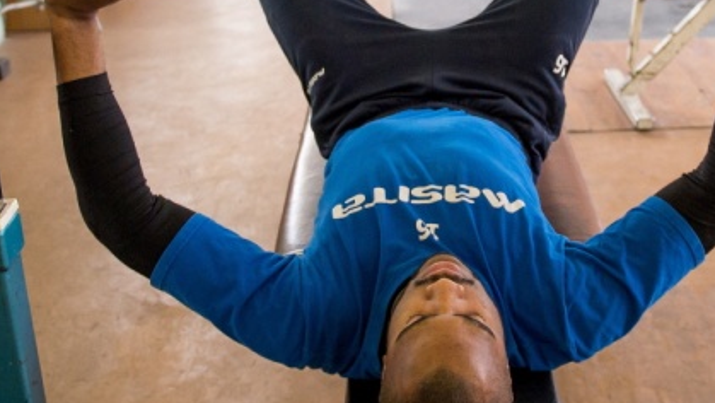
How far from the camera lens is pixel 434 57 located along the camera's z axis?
1947 mm

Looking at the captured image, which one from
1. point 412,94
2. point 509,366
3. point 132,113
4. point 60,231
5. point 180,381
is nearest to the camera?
point 509,366

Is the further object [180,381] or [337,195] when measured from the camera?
[180,381]

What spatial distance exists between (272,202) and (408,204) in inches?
58.8

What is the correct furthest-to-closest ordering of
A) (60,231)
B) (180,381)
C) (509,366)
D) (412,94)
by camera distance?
(60,231) > (180,381) > (412,94) > (509,366)

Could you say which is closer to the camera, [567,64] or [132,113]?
[567,64]

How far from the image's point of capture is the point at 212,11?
188 inches

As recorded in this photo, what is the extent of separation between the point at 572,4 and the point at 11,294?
1.13m

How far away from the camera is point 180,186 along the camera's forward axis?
3.10 metres

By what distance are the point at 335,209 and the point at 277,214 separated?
4.46 ft

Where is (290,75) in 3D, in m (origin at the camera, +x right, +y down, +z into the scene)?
(-0.22, -0.43, 3.94)

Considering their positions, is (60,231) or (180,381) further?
(60,231)

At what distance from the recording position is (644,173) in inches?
118

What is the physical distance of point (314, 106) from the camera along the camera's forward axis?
2038 millimetres

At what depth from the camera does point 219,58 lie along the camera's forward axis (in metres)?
4.16

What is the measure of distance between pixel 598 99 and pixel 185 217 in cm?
228

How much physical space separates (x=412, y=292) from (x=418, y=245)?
128 mm

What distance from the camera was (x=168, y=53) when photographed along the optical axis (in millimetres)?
4248

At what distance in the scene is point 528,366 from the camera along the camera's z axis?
1.44 metres

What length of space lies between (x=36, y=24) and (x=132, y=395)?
269cm

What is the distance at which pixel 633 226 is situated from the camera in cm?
145

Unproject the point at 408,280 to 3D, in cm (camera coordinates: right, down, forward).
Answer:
(6, 10, 140)

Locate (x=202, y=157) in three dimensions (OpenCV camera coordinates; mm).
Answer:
(-432, -122, 3279)
